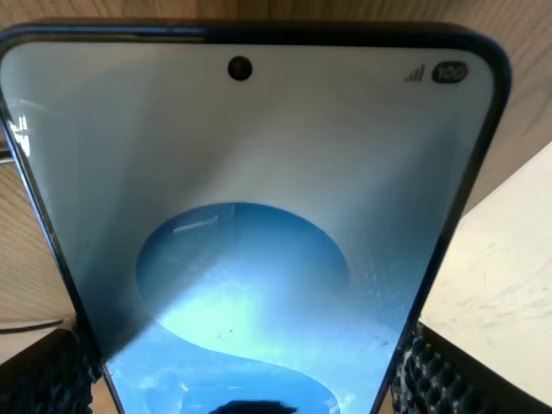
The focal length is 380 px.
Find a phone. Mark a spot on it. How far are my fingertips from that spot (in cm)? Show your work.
Where the fingertips would meet: pixel (244, 339), depth ≈ 9.5 cm
Phone: pixel (248, 154), depth ≈ 6.6 cm
Forward = object depth - fingertip depth = 6.6 - 9.5 = -2.9 cm
Right of the fingertips ≈ 0.1 cm
Down from the fingertips ≈ -4.3 cm
Distance = sqrt(forward^2 + right^2 + down^2) = sqrt((-2.9)^2 + 0.1^2 + (-4.3)^2) = 5.2 cm
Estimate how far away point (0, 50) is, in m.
0.061
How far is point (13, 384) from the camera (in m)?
0.062
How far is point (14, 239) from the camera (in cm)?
20.0
